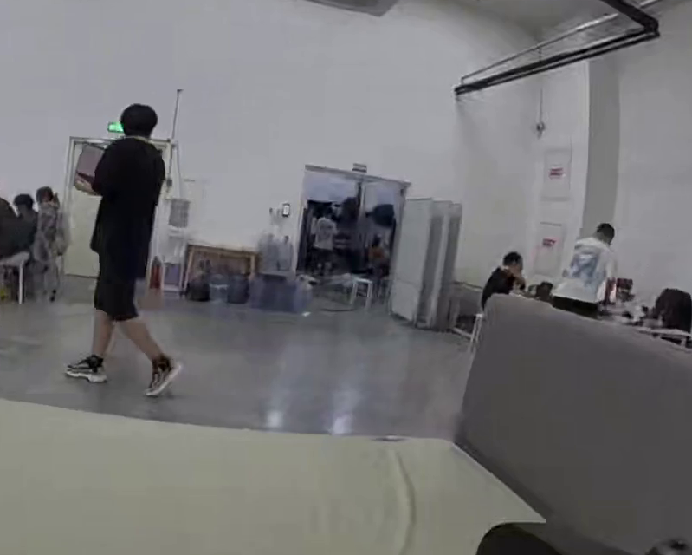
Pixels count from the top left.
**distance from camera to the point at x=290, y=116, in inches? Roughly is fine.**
278 inches

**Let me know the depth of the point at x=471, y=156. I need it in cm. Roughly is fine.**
806 centimeters

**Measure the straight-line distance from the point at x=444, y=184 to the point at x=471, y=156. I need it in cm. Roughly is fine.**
72 centimeters

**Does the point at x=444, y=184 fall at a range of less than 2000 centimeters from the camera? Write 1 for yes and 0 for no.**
1

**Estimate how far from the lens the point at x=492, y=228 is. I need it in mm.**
8269 millimeters

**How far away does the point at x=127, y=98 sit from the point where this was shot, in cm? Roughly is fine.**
626 centimeters

